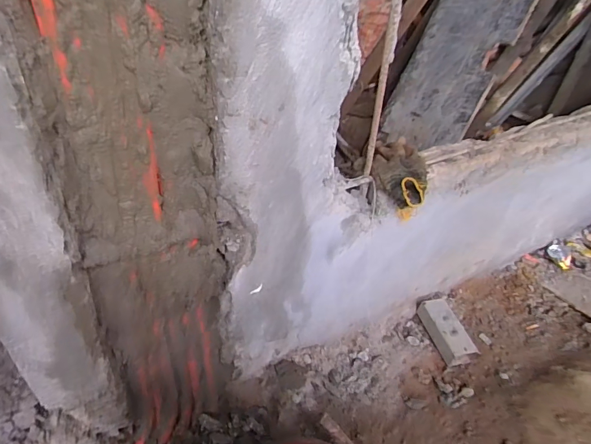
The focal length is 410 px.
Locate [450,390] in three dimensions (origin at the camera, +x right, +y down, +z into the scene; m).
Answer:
(0.364, 0.393, 0.963)

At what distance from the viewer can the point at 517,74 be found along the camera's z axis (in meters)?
1.352

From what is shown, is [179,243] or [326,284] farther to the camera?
[326,284]

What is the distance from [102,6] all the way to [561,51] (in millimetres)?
1648

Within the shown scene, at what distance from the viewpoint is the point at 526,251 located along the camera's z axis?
1.329 metres

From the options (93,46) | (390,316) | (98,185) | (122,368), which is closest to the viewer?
(93,46)

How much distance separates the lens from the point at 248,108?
542 millimetres

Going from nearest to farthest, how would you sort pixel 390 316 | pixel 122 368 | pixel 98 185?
1. pixel 98 185
2. pixel 122 368
3. pixel 390 316

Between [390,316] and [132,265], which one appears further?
[390,316]

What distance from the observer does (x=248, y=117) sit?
0.551 metres

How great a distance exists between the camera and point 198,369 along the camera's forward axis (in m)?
0.873

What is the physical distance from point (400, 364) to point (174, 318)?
58.4 cm

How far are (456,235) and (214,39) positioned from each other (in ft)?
2.629

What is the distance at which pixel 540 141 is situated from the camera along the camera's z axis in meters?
1.007

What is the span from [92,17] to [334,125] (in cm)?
35.2

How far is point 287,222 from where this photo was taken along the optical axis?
28.12 inches

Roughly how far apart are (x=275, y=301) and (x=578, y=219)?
1.145m

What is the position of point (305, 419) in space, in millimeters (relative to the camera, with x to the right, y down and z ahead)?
(21, 418, 872)

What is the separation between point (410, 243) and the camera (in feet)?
3.064

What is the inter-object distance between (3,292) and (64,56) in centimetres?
30.7

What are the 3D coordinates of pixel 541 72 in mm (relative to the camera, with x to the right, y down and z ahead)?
(925, -563, 1544)

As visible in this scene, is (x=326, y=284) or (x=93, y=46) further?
(x=326, y=284)

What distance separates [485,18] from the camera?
1.407 m
